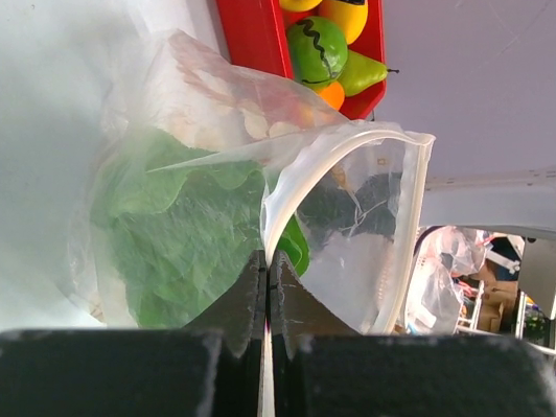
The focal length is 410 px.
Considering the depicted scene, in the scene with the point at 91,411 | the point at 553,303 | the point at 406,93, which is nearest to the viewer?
the point at 91,411

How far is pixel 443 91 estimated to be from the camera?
0.730 m

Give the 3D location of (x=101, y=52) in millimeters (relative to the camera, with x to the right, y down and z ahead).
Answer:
(-130, -116, 299)

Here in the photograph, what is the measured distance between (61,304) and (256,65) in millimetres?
274

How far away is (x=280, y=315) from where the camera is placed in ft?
0.293

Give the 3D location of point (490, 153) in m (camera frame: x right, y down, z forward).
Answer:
(0.398, -0.104, 0.767)

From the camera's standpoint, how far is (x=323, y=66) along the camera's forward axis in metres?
0.461

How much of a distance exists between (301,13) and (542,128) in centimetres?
46.6

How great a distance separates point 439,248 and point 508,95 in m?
0.477

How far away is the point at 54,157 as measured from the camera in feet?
0.917

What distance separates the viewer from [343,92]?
54.9 cm

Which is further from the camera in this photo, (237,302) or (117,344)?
(237,302)

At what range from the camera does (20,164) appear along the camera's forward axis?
0.854ft

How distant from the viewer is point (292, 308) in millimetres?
92

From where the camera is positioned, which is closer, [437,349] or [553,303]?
[437,349]

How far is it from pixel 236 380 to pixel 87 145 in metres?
0.295

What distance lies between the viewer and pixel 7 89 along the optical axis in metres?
0.247
